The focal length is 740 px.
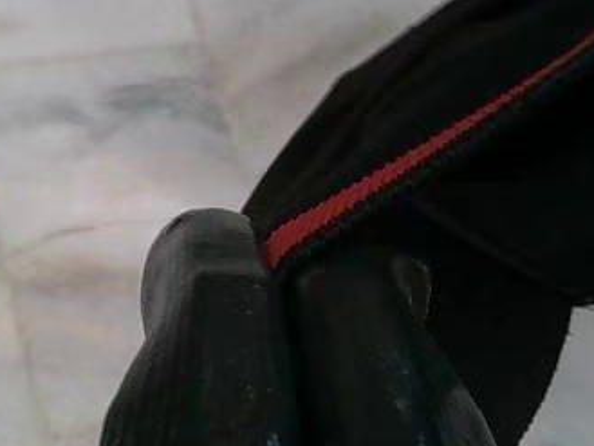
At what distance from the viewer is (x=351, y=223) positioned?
0.268 feet

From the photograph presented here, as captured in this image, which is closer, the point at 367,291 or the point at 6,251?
the point at 367,291

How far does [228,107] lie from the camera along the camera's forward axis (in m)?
0.820

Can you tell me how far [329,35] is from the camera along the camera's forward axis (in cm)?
86.4

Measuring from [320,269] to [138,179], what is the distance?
0.727 metres

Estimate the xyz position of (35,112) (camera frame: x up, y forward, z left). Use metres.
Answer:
(0.124, 0.792, 0.293)

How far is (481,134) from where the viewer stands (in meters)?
0.087

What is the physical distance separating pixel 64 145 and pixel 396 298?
2.507 ft

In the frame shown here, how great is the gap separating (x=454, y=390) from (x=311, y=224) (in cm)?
2.5

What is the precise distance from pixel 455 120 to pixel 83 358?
681 mm

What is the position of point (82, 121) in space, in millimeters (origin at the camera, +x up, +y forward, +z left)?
(113, 795, 239)

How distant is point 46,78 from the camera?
80.7 centimetres

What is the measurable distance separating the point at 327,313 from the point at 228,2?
0.844 m

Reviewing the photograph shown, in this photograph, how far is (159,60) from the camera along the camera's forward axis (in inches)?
32.67

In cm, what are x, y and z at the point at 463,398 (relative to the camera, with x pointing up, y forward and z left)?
(-1.5, 6.6, -1.4)

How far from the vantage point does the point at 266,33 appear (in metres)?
0.856

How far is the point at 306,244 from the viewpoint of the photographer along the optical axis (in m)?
0.081

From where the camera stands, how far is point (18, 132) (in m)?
0.781

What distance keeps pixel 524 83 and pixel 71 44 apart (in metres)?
0.814
